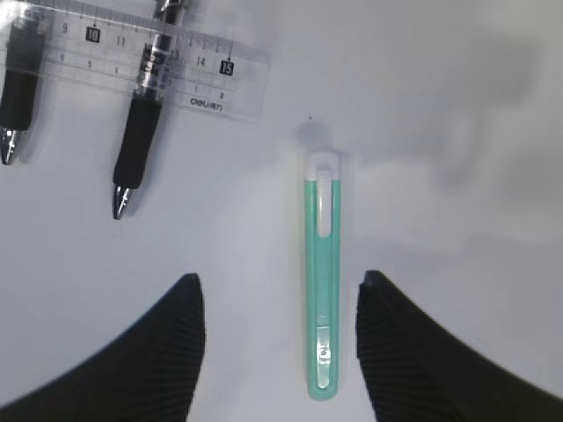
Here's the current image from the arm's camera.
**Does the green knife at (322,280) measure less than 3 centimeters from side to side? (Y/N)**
Y

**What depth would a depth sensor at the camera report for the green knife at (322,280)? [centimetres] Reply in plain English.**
The green knife at (322,280) sits 19.6 centimeters from the camera.

